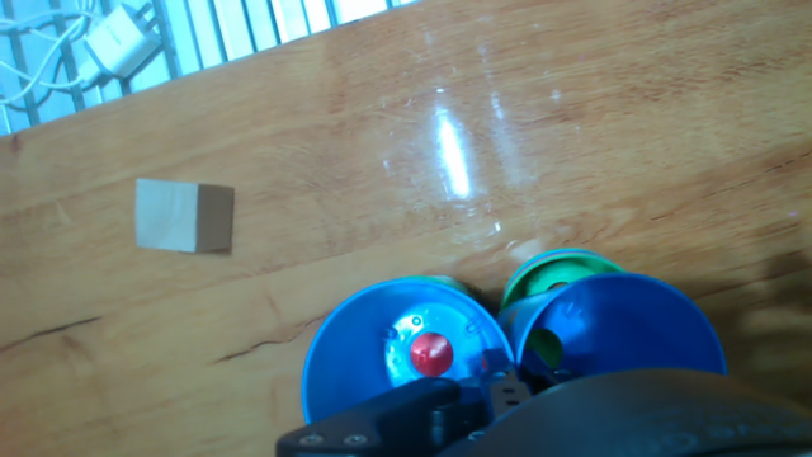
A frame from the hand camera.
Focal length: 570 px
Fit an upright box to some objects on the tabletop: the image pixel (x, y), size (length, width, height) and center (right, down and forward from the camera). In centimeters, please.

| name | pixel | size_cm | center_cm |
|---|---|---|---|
| wooden cube | [179, 216] | [5.0, 4.9, 5.3] | [-16.1, -0.9, 43.2] |

